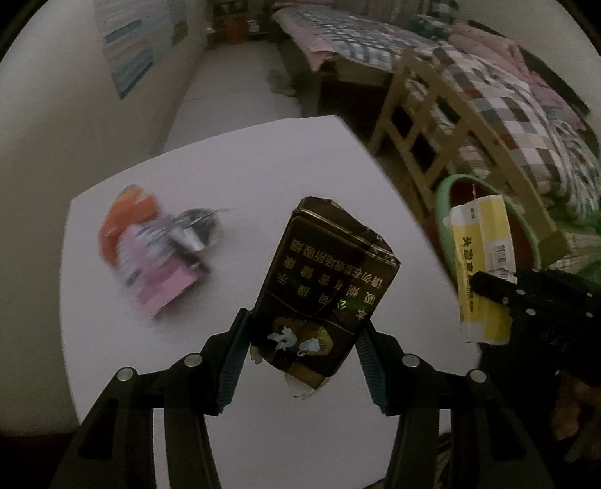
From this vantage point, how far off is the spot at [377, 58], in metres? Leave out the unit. 0.633
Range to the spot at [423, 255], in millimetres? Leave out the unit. 289
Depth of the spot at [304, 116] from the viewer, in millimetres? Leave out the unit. 1089
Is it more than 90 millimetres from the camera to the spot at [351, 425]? yep
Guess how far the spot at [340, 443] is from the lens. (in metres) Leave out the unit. 0.182
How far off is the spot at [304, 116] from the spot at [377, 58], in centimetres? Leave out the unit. 52.2
